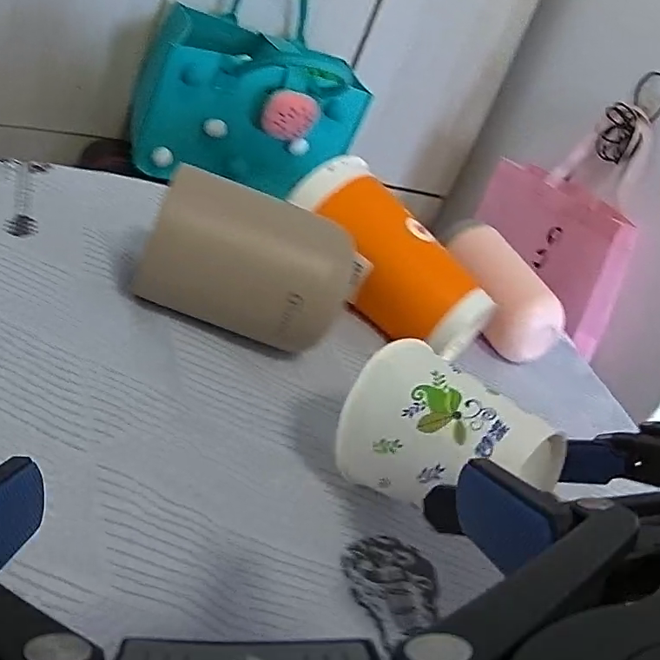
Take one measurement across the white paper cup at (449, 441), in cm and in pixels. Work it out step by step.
True size ≈ 5.5 cm
Edge pixels: (409, 503), (486, 385)
Size in the image = √((486 − 409)² + (503 − 385)²) = 141 px
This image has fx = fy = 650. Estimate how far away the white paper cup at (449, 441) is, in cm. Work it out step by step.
Distance = focal length × true size ÷ size in the image = 650 × 5.5 ÷ 141 = 25.4 cm
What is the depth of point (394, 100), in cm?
112.1
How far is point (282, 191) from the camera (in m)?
0.922
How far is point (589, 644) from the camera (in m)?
0.055
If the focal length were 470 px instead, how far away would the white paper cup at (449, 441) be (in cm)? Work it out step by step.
Distance = focal length × true size ÷ size in the image = 470 × 5.5 ÷ 141 = 18.3 cm
